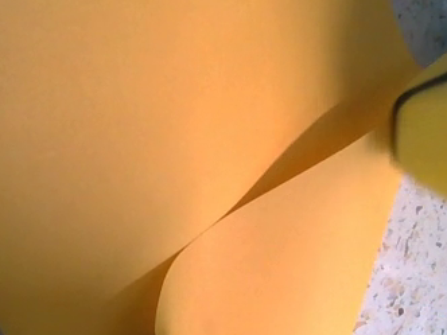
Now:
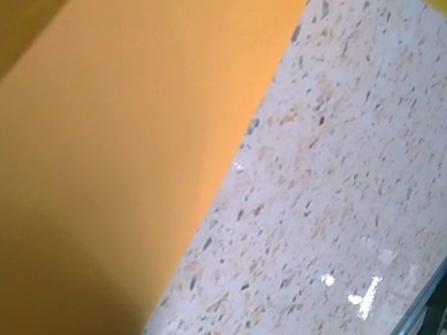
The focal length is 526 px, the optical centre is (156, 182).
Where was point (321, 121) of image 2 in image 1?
[400, 312]
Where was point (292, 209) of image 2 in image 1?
out of view
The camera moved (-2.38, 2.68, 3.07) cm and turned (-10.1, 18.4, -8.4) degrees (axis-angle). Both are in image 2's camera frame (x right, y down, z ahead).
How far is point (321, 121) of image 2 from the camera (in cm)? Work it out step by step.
Same point in image 1: (400, 312)
Lens distortion: small
With the camera's turn undone = (400, 312) rotated by (10.1, -18.4, 8.4) degrees = (200, 228)
Parallax in x = 200 - 321 = -121 px
Pixels from centre = 200 - 156 = 44 px
Depth = (focal length * move right - pixels from centre * move ahead) / parallax = (526 * (-2.38) - 44 * 3.07) / (-121) = (-1251.88 - 135.08) / (-121) = -1386.96 / (-121) = 11.5 cm
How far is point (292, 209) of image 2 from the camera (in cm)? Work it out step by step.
Same point in image 1: out of view, so can't triangulate
Depth by eye: about 12.2 cm
